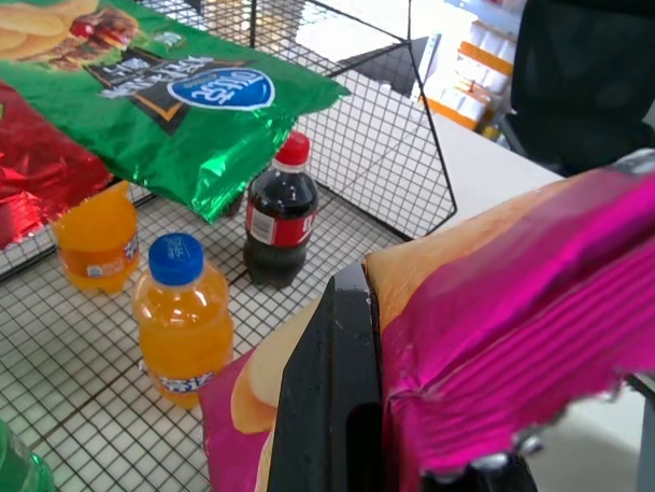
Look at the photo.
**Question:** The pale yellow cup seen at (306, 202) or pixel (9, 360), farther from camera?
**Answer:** not in this picture

